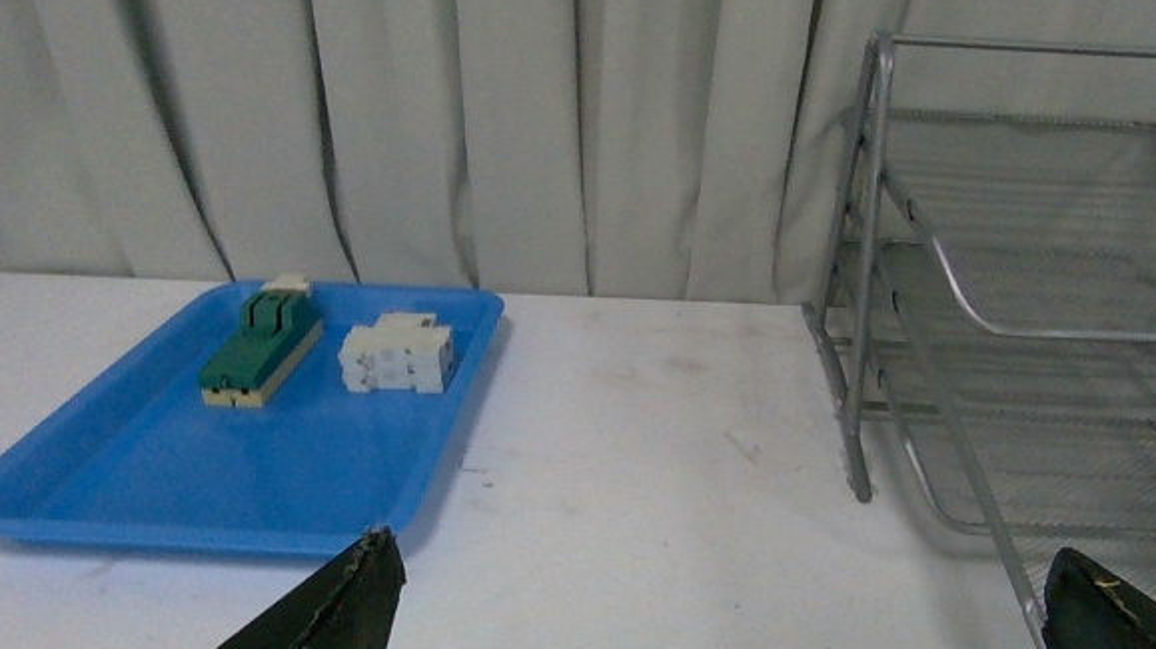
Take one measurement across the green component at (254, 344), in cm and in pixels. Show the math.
Physical size: about 9.6 cm
Edges: (215, 389), (298, 294)
Size in pixels = sqrt((298 - 215)^2 + (389 - 294)^2) = 126 px
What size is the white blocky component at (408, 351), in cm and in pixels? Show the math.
Physical size: about 8.1 cm
Edges: (340, 350), (454, 353)
Size in pixels = sqrt((454 - 340)^2 + (353 - 350)^2) = 114 px
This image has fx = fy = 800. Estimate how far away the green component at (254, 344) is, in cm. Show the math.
Distance = focal length * physical size / size in pixels = 800 * 9.6 / 126 = 61.0 cm
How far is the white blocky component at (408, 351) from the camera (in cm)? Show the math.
Distance = focal length * physical size / size in pixels = 800 * 8.1 / 114 = 56.8 cm
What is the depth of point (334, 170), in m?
0.698
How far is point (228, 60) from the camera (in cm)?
63.4
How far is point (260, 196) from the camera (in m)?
0.702
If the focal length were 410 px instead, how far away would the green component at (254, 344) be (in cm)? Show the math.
Distance = focal length * physical size / size in pixels = 410 * 9.6 / 126 = 31.2 cm
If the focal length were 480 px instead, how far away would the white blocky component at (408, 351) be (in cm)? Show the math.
Distance = focal length * physical size / size in pixels = 480 * 8.1 / 114 = 34.1 cm
